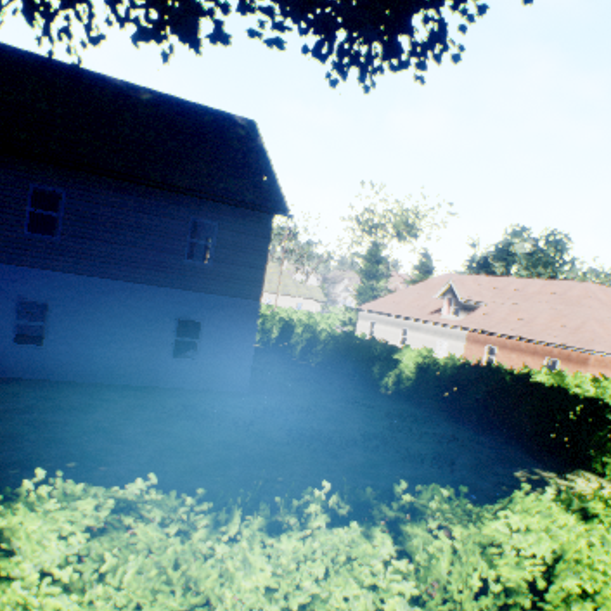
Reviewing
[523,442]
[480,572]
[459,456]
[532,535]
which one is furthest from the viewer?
[523,442]

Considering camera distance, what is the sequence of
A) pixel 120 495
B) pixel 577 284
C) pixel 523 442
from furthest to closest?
pixel 577 284
pixel 523 442
pixel 120 495

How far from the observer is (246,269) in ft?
67.5

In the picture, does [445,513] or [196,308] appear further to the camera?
[196,308]

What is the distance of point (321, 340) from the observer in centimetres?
3122

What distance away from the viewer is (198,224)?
29683 millimetres

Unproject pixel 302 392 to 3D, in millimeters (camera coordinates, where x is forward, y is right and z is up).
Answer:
(22940, -143, -3669)

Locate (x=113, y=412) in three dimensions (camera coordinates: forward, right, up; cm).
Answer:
(1517, -529, -300)

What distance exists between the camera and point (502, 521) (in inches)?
208

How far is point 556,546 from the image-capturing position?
16.8ft

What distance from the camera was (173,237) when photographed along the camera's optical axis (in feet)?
63.4

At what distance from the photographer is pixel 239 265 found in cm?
2045

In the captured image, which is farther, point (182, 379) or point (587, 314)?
point (587, 314)

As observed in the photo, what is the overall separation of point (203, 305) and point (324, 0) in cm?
1440

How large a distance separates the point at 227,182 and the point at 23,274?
756 centimetres

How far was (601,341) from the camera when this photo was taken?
32.0 metres

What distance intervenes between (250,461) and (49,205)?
1923 centimetres

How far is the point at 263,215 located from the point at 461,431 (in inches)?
423

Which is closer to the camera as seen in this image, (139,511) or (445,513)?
(139,511)

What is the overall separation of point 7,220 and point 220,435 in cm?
941

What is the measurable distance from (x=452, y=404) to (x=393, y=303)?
1097 inches

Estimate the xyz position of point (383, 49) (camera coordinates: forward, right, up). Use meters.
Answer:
(9.86, 1.35, 4.41)

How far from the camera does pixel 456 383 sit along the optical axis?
22905mm
